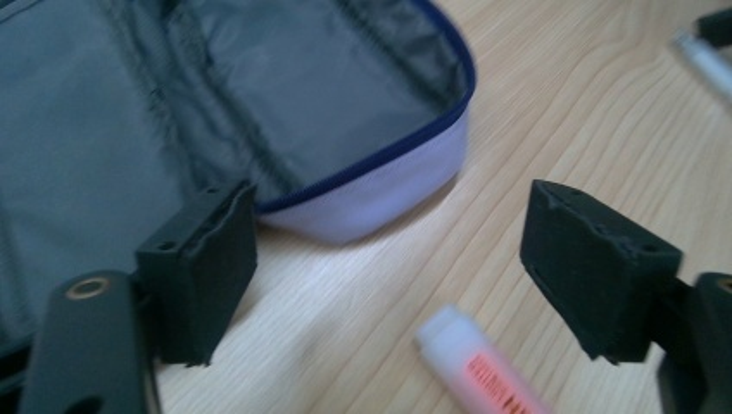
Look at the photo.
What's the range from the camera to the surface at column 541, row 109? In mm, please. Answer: 222 millimetres
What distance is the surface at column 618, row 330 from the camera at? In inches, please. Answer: 2.9 inches
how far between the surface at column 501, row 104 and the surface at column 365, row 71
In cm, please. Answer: 8.4 centimetres
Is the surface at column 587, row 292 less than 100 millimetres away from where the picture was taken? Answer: yes
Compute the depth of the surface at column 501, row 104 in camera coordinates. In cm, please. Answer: 22.2 centimetres
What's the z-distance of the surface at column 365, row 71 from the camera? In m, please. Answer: 0.203 metres
